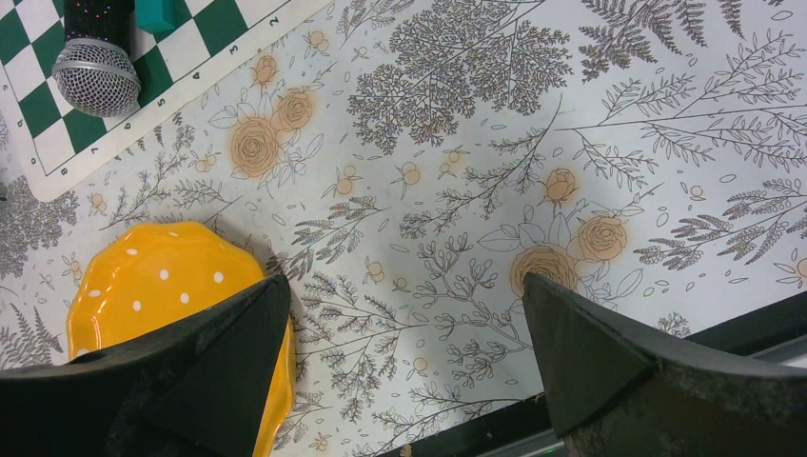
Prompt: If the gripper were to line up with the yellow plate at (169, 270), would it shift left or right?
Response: Left.

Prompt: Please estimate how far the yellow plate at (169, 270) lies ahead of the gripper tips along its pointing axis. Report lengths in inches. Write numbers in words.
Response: Four inches.

